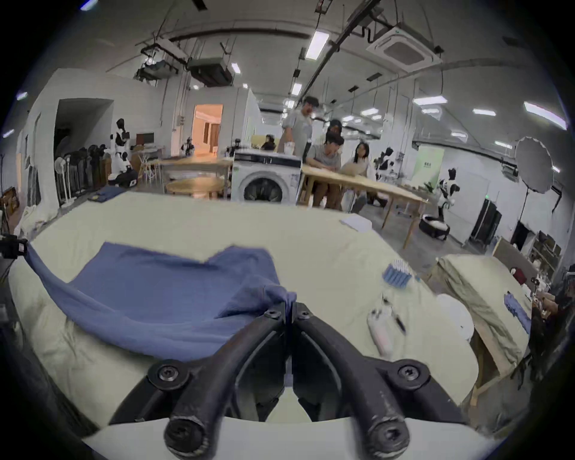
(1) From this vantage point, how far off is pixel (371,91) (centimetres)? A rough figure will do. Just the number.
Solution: 508
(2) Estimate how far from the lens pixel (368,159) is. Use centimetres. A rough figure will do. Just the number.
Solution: 227
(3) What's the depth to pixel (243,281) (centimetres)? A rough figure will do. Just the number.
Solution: 40
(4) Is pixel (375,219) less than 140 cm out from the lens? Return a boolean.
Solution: False
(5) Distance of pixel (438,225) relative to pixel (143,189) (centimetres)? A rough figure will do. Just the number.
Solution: 607
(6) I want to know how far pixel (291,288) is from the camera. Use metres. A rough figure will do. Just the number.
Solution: 0.43
